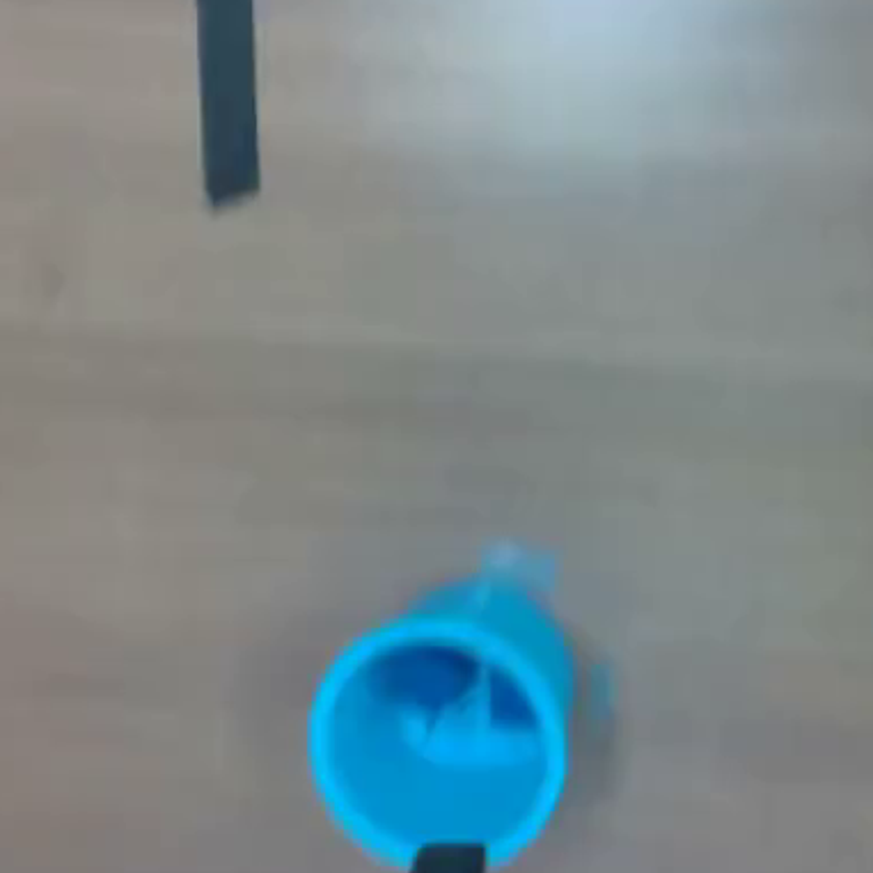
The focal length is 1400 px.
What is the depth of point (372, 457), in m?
0.588
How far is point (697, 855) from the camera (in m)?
0.605
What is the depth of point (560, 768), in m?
0.523
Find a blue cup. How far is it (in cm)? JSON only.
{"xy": [441, 716], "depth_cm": 60.0}
